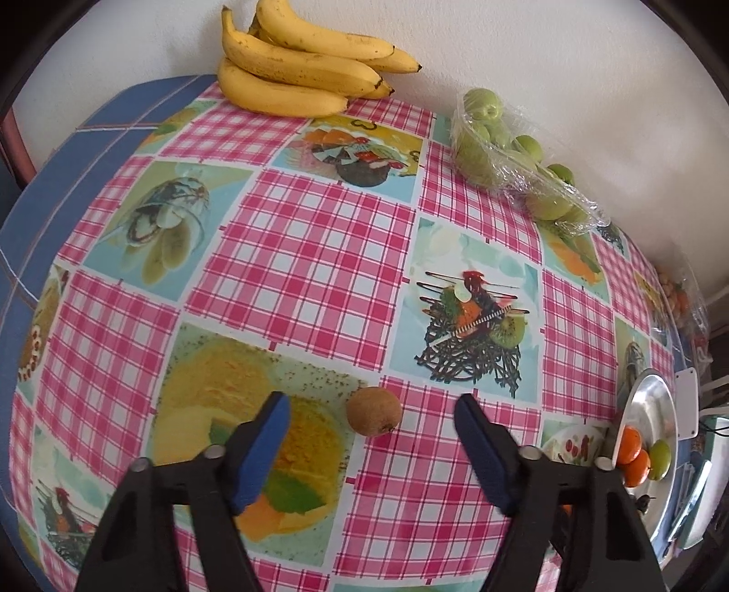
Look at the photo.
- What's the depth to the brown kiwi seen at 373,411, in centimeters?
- Roughly 12.4cm from the viewpoint.
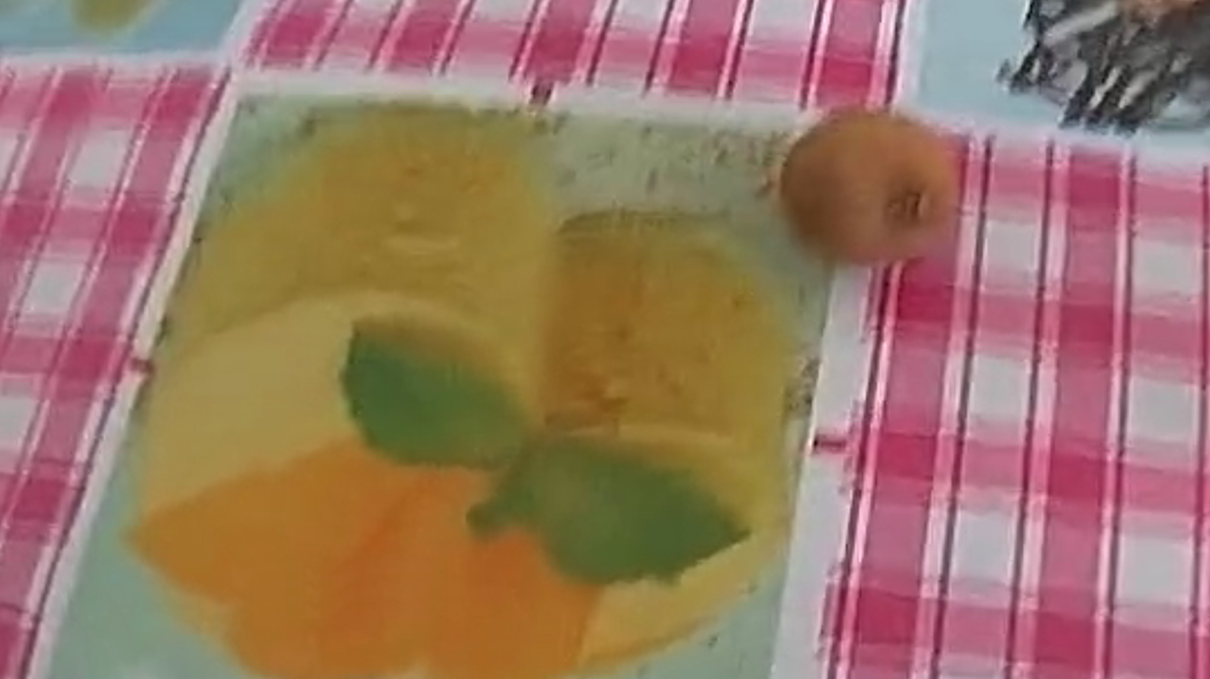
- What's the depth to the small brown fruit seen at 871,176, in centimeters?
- Roughly 20.0cm from the viewpoint.
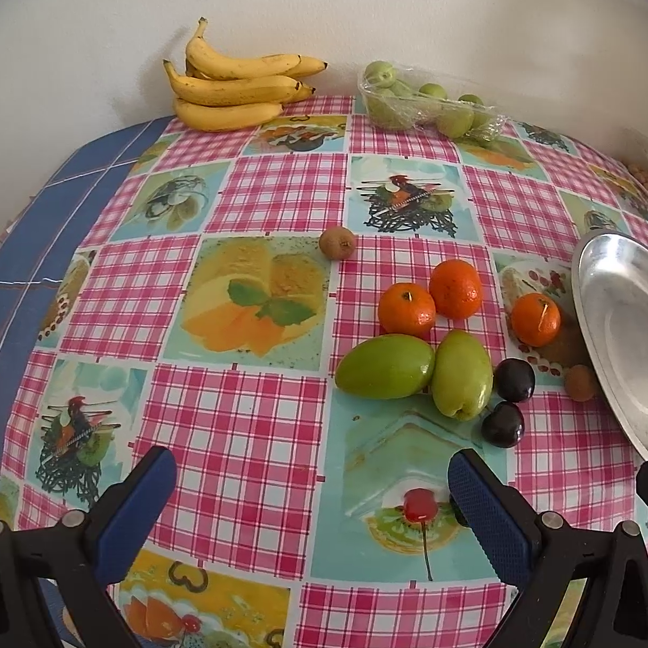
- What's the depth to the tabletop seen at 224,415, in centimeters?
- Roughly 19.6cm from the viewpoint.
